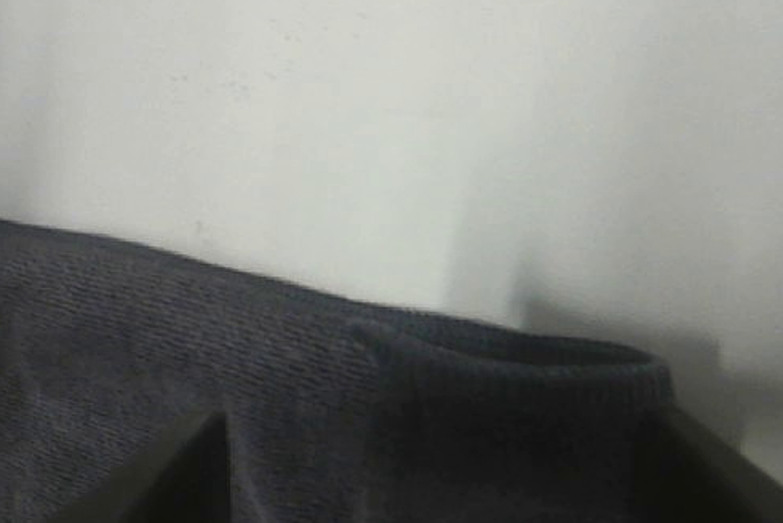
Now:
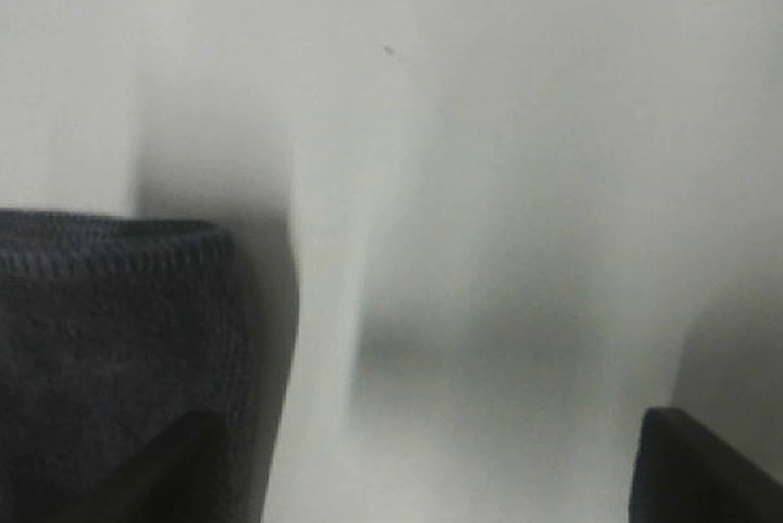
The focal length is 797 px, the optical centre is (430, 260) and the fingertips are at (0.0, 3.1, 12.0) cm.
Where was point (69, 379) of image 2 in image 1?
[475, 513]
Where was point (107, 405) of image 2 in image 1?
out of view
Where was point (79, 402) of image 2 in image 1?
out of view
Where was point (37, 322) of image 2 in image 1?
[480, 454]
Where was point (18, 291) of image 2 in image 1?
[471, 420]
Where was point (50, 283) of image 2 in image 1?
[513, 412]
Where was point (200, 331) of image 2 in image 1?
[643, 483]
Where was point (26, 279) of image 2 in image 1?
[482, 404]
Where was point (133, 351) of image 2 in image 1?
[568, 497]
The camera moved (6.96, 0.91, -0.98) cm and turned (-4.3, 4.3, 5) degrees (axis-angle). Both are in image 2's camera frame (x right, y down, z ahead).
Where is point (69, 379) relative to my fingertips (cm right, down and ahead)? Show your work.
Same point in image 1: (475, 513)
Lens distortion: small
Without the rotation = (475, 513) rotated by (4.3, -4.3, -5) degrees = (434, 446)
Disparity in x = 434 - 69 = 365 px
Pixels from centre = 434 - 430 = 4 px
Depth = (focal length * move right - pixels from centre * move ahead) / disparity = (797 * 6.96 - 4 * (-0.98)) / 365 = (5547.12 - (-3.92)) / 365 = 5551.04 / 365 = 15.2 cm
Right of the camera = (x - centre x) * depth / focal length = (69 - 430) * 15.2 / 797 = -6.9 cm
Down from the camera = (y - centre y) * depth / focal length = (379 - 260) * 15.2 / 797 = 2.3 cm
Offset = (right, down, depth) - fingertips = (-6.9, 2.3, 15.2) - (0.0, 3.1, 12.0) = (-6.9, -0.8, 3.2) cm
Would closing now pinch that exact spot? no
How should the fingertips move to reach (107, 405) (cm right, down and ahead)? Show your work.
Same point in image 1: out of view, so can't triangulate
Depth by eye ~ 15.6 cm
Right of the camera = (x - centre x) * depth / focal length = (107 - 430) * 15.6 / 797 = -6.3 cm
Down from the camera = (y - centre y) * depth / focal length = (405 - 260) * 15.6 / 797 = 2.8 cm
Offset = (right, down, depth) - fingertips = (-6.3, 2.8, 15.6) - (0.0, 3.1, 12.0) = (-6.3, -0.3, 3.6) cm
Would closing now pinch that exact spot? no
